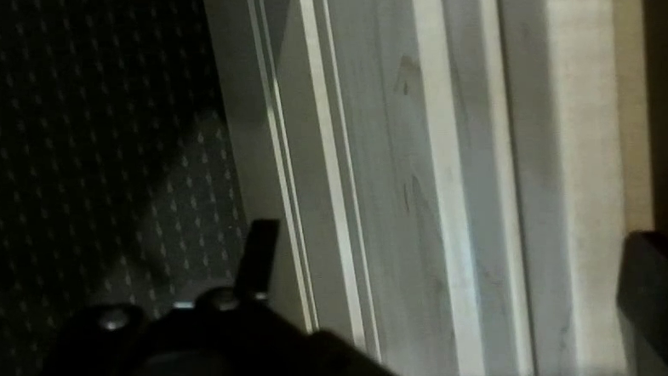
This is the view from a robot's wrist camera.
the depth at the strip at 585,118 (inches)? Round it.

About 6 inches

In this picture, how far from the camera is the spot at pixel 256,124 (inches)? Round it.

About 21 inches

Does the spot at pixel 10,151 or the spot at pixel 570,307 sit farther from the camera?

The spot at pixel 10,151

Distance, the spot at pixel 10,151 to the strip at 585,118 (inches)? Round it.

About 29 inches

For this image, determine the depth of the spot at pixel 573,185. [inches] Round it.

About 6 inches

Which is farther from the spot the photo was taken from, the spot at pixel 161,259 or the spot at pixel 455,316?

The spot at pixel 161,259

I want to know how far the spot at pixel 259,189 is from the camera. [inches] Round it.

About 23 inches

